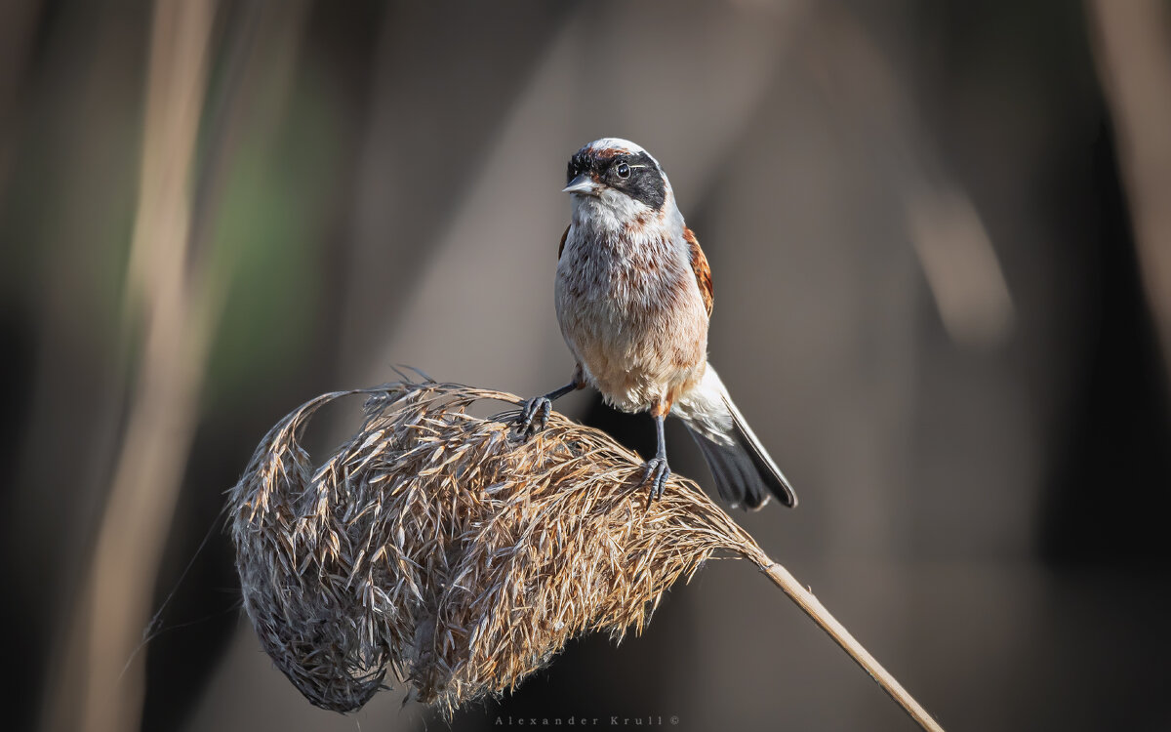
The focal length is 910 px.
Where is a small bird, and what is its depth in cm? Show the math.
Position in the image: (649, 320)
Edge pixels: (582, 147), (733, 506)
Size in pixels = √((733 − 582)² + (506 − 147)²) = 389 px
True size ≈ 9.9 cm
Distance = focal length × true size ÷ size in pixels = 910 × 9.9 ÷ 389 = 23.2 cm
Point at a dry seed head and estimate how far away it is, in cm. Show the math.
Position in the image: (455, 546)
Edge pixels: (239, 560), (736, 527)
Size in pixels = √((736 − 239)² + (560 − 527)²) = 498 px
True size ≈ 9.6 cm
Distance = focal length × true size ÷ size in pixels = 910 × 9.6 ÷ 498 = 17.5 cm
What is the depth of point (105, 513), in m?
0.229
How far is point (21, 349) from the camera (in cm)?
27.0
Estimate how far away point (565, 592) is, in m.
0.171
